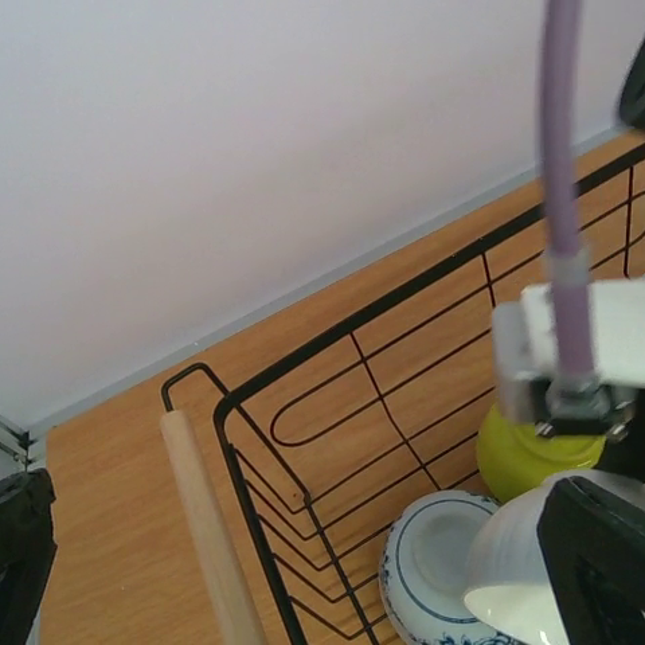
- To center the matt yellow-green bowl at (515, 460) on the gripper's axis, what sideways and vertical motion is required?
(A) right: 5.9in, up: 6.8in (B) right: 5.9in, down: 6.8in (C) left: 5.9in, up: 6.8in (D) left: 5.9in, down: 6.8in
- B
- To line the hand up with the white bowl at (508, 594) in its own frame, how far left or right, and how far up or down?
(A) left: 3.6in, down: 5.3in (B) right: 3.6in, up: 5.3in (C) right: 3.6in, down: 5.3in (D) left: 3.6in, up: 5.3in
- C
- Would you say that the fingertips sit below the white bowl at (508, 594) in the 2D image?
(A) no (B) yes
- A
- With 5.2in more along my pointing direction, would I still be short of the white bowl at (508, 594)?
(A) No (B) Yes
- A
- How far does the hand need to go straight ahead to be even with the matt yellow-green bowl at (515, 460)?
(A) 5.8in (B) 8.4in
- B
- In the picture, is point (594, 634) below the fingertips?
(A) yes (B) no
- A
